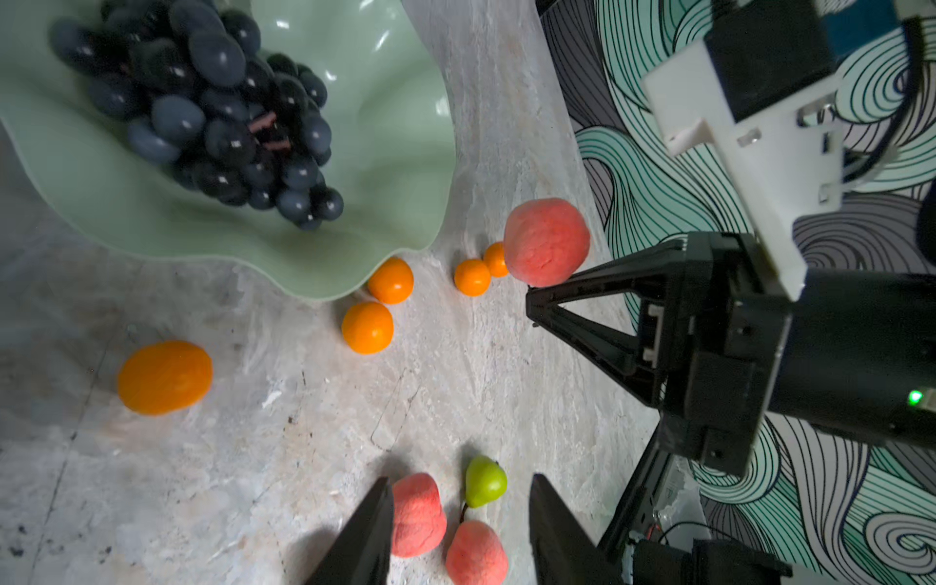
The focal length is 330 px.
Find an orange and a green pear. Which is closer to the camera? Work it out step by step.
Orange: at (164, 379), depth: about 13.8 cm
Green pear: at (485, 478), depth: about 25.1 cm
Comparison: 13.8 < 25.1
Closer to the camera: orange
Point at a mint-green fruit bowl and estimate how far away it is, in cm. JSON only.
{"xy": [115, 196], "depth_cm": 12.4}
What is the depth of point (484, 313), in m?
0.320
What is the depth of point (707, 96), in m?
0.114
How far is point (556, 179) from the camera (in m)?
0.475
